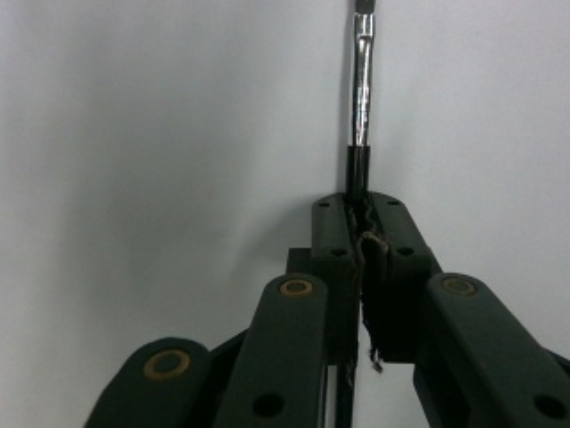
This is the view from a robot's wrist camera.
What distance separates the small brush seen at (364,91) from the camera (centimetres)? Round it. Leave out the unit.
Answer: 10
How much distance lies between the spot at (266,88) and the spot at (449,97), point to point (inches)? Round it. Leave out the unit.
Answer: 2
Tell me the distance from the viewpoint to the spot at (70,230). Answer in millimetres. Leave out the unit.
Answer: 112
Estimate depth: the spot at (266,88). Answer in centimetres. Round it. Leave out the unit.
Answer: 10
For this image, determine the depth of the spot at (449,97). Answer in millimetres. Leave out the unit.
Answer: 95
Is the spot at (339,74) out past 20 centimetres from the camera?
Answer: No.
